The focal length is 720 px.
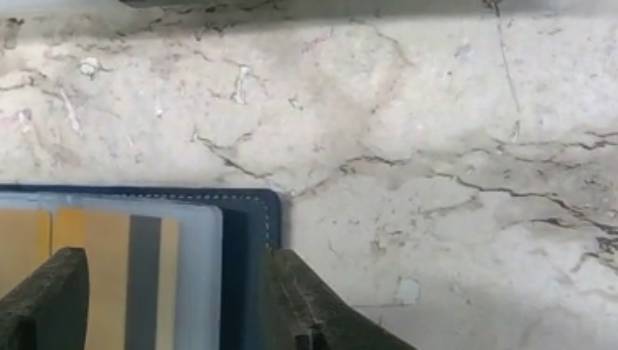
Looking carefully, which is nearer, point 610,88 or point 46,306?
point 46,306

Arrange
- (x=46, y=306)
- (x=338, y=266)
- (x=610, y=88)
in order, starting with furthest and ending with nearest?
1. (x=338, y=266)
2. (x=610, y=88)
3. (x=46, y=306)

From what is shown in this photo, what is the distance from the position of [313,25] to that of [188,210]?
6.7cm

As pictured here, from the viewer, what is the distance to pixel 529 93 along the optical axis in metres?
0.198

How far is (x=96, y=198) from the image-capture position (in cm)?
23.1

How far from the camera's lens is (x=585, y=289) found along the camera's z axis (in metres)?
0.193

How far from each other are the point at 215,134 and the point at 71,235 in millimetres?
59

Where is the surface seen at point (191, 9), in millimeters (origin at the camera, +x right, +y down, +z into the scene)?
(-38, -54, 229)

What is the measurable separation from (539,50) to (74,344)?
139mm

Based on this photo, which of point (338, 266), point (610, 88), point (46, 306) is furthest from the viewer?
point (338, 266)

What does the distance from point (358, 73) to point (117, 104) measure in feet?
0.274

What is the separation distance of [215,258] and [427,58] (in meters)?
0.084

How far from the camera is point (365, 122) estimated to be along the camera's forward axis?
0.694 ft

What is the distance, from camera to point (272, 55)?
221 millimetres

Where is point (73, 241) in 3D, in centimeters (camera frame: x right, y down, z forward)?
(-7.8, 2.2, 22.9)

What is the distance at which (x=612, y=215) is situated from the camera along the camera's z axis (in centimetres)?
19.2

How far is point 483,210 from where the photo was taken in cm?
20.1

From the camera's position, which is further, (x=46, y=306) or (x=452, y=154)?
(x=452, y=154)

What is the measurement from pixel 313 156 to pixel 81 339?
100mm

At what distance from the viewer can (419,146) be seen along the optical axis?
0.207 m

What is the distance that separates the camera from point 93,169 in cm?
24.2

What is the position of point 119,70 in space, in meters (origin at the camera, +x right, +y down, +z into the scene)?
(-0.065, -0.036, 0.238)
